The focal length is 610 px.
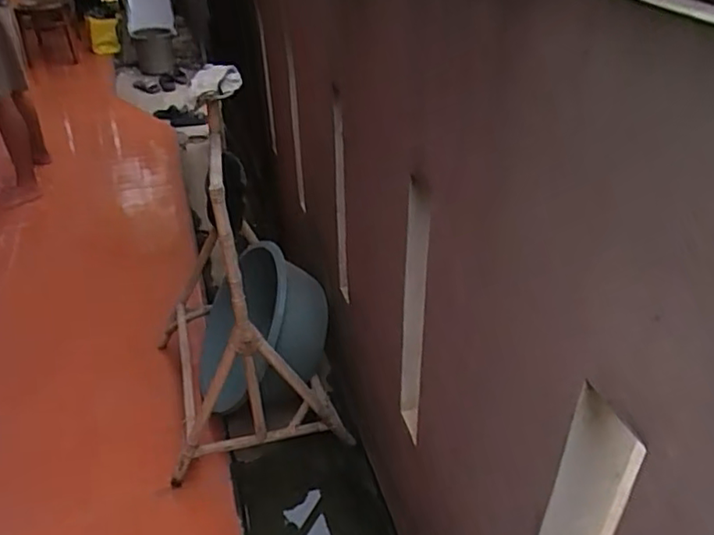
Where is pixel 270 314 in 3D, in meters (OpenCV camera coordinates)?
(-0.311, 0.169, 2.194)

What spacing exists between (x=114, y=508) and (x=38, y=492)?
12.49 inches

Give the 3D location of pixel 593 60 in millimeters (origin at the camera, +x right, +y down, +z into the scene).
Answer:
(233, -204, 610)

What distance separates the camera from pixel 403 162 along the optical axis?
67.95 inches

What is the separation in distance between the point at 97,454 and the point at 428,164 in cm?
181.3

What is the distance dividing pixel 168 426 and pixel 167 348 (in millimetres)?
411

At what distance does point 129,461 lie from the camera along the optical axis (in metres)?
2.120

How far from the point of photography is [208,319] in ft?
7.807

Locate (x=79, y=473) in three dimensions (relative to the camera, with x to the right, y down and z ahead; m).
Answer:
(-0.982, 0.729, 2.151)

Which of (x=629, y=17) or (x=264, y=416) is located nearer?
(x=629, y=17)

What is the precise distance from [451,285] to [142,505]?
1402 millimetres

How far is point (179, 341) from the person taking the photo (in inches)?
92.43

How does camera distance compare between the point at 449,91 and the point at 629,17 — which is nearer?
the point at 629,17

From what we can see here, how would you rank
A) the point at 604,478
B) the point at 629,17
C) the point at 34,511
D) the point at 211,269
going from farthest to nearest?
the point at 211,269, the point at 34,511, the point at 604,478, the point at 629,17

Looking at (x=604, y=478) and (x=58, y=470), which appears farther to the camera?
(x=58, y=470)

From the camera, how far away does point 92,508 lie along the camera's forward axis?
6.629ft

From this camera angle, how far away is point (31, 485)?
7.048 ft

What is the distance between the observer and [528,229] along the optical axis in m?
1.016

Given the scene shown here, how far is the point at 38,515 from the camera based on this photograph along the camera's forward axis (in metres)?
2.034

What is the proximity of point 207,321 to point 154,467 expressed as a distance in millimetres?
580

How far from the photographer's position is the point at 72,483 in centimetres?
212.1

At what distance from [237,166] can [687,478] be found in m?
1.850

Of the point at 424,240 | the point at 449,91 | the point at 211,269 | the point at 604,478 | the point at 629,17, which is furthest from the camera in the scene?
the point at 211,269
